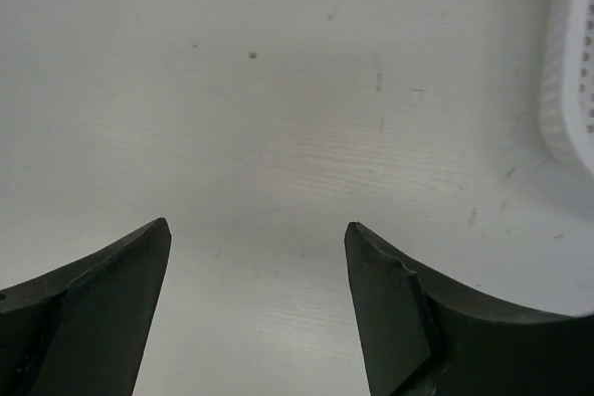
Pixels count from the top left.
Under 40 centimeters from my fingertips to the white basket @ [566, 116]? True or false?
True.
